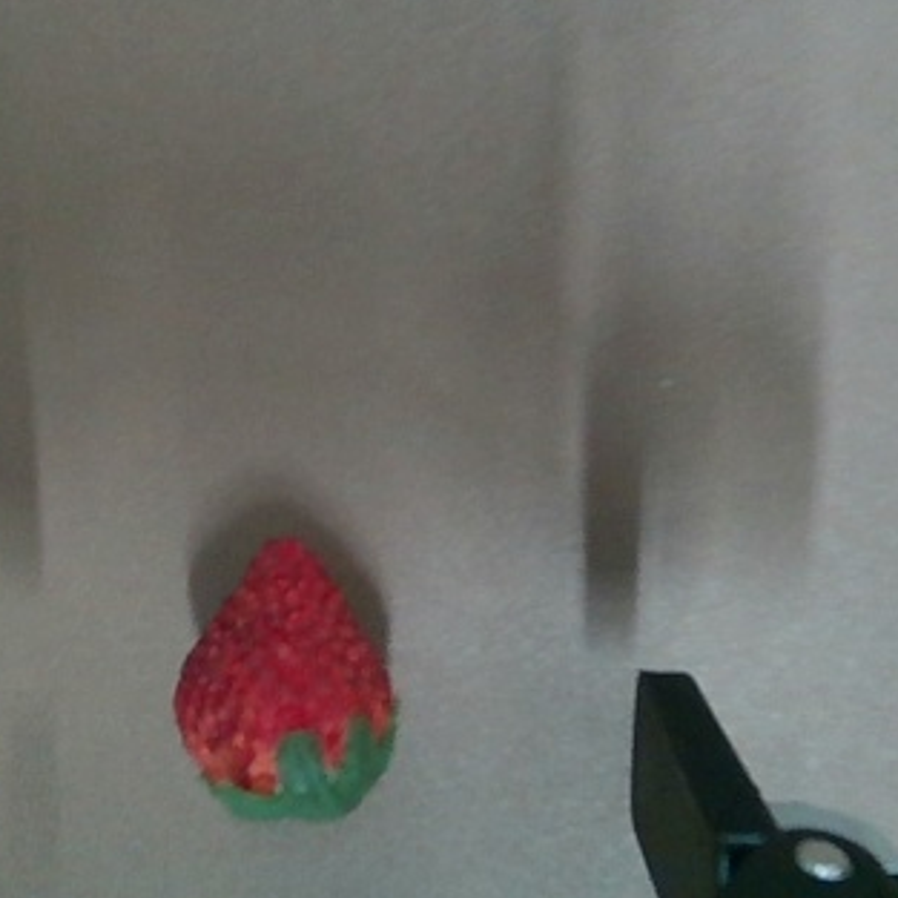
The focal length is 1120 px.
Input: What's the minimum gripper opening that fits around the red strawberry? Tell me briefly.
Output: roughly 2.9 cm
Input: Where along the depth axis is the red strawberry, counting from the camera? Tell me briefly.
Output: 14.8 cm from the camera.
